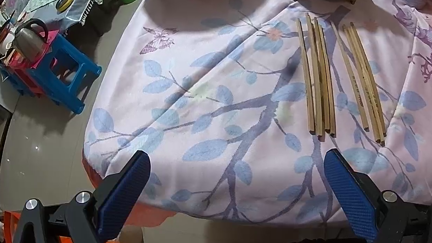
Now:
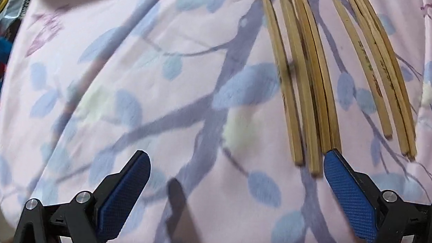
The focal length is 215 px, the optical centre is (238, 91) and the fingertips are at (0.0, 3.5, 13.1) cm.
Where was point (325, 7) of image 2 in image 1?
[336, 56]
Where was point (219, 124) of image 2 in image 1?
[273, 108]
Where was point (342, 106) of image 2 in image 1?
[338, 108]
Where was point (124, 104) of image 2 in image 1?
[222, 92]
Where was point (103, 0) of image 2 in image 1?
[205, 33]
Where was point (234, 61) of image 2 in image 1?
[283, 80]
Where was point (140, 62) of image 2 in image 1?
[233, 73]
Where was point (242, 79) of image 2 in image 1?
[287, 88]
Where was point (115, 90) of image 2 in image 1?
[217, 85]
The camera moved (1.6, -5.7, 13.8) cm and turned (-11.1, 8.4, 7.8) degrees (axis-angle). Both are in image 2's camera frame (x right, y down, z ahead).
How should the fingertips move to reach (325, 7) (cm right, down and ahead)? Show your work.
In image 1: (336, 56)
Lens distortion: too large to triangulate
Depth ~ 17.3 cm
Right of the camera ~ 7.9 cm
Down from the camera ~ -7.7 cm
From the fingertips = (right, down, depth) - fingertips = (7.9, -7.7, 17.3) - (0.0, 3.5, 13.1) = (7.9, -11.2, 4.2) cm
Between the fingers? no
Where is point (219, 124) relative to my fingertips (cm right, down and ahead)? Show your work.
In image 1: (273, 108)
Lens distortion: small
With the camera's turn undone = (273, 108) rotated by (11.1, -8.4, -7.8) degrees = (240, 64)
Disparity in y = 64 - 124 = -60 px
Pixels from centre = 64 - 91 = -27 px
Depth = (focal length * move down - pixels from centre * move ahead) / disparity = (215 * (-5.7) - (-27) * 13.8) / (-60) = (-1225.5 - (-372.6)) / (-60) = -852.9 / (-60) = 14.2 cm
Right of the camera = (x - centre x) * depth / focal length = (219 - 238) * 14.2 / 215 = -1.3 cm
Down from the camera = (y - centre y) * depth / focal length = (124 - 91) * 14.2 / 215 = 2.2 cm
From the fingertips = (right, down, depth) - fingertips = (-1.3, 2.2, 14.2) - (0.0, 3.5, 13.1) = (-1.3, -1.3, 1.1) cm
Between the fingers? no
